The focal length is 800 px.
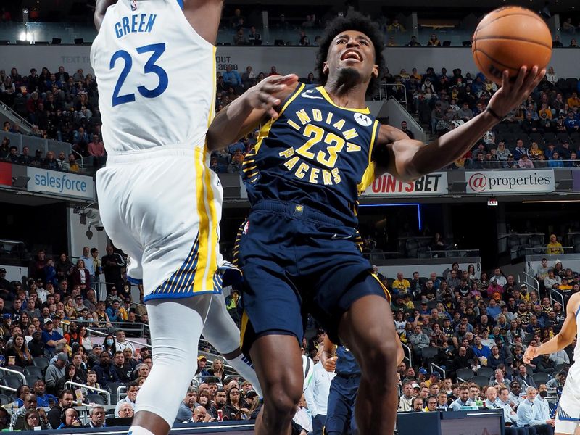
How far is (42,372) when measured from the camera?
1279 cm

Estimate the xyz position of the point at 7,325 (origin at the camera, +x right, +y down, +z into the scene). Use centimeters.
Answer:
(-490, 187, 1388)

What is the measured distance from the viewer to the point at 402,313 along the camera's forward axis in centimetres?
1966

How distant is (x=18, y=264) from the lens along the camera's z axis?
1997 centimetres

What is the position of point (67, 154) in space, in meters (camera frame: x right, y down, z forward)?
(-6.02, -1.69, 21.62)

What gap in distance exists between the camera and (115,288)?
1894 cm

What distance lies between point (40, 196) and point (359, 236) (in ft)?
59.9

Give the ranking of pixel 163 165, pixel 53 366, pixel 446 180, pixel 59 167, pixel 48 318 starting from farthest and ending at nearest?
pixel 446 180 > pixel 59 167 > pixel 48 318 > pixel 53 366 > pixel 163 165

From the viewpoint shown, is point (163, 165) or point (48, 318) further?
point (48, 318)

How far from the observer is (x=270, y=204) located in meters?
4.00

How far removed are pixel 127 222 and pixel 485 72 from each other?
5.99 feet

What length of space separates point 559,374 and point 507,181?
9.55 metres

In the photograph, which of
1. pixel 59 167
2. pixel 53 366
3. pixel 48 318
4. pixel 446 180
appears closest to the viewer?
pixel 53 366

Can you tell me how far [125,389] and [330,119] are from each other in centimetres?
953

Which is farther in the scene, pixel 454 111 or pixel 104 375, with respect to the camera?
pixel 454 111

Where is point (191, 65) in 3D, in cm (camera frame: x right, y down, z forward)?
(-44, -68, 357)

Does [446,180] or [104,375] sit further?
[446,180]

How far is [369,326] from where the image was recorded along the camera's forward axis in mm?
3691

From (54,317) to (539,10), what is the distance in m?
25.7

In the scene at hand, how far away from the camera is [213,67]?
3730 millimetres

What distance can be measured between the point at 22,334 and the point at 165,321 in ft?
36.6

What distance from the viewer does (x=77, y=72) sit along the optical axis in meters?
25.2

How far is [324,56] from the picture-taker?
4.80 m
